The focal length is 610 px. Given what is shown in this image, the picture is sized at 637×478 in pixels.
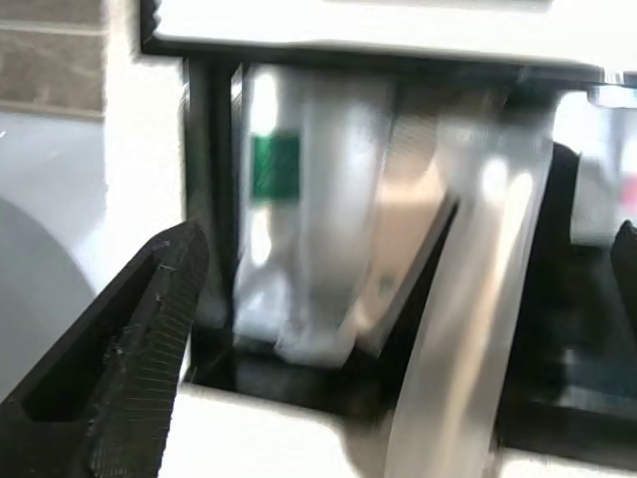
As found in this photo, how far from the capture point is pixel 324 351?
0.815 feet

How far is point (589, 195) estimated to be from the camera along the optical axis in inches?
8.17

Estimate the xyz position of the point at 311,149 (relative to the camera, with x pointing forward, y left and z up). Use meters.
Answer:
(0.224, 0.002, 0.032)

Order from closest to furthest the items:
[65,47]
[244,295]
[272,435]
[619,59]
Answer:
[619,59], [244,295], [272,435], [65,47]

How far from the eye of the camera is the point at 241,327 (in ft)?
0.864

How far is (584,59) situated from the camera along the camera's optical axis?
178 millimetres

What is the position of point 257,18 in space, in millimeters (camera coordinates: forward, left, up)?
(204, 20, 72)

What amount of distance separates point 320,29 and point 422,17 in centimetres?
3.3

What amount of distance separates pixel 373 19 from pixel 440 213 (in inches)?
2.90

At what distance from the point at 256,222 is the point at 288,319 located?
0.043 meters

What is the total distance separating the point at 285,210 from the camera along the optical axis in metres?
0.238

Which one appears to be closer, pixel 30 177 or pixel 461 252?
pixel 461 252

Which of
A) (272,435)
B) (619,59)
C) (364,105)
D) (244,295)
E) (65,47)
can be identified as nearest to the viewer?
(619,59)

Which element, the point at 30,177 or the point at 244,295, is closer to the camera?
the point at 244,295

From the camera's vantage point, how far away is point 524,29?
182mm

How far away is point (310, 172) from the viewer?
0.742 feet

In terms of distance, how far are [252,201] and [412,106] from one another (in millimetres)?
72

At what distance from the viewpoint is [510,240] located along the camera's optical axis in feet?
0.714

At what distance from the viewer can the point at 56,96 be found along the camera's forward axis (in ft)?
1.928

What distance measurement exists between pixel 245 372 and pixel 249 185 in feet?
0.249

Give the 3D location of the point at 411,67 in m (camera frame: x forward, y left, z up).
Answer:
(0.192, -0.029, 0.054)

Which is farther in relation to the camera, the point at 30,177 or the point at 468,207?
the point at 30,177
